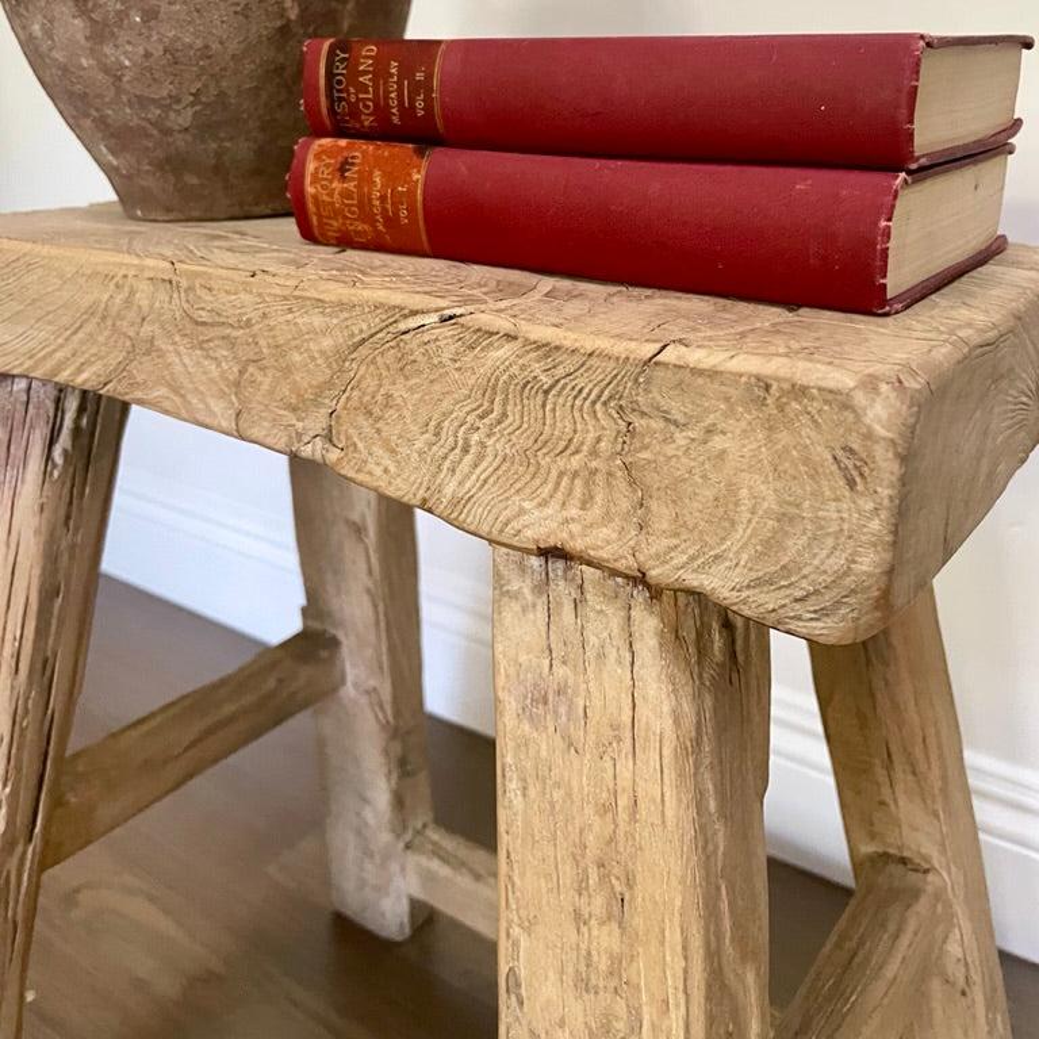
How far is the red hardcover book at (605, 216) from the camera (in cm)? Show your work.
Opposite edges: (296, 220), (1000, 229)
True span: about 28.6 cm
Span in the image = sqrt((1000 - 296)^2 + (229 - 220)^2) = 704 px
Focal length: about 1130 px
Distance = focal length * true span / span in the image = 1130 * 28.6 / 704 = 45.9 cm
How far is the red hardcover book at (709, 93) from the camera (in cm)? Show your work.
Opposite edges: (302, 97), (1017, 97)
True span: about 28.3 cm
Span in the image = 1017 - 302 = 715 px
Distance = focal length * true span / span in the image = 1130 * 28.3 / 715 = 44.7 cm
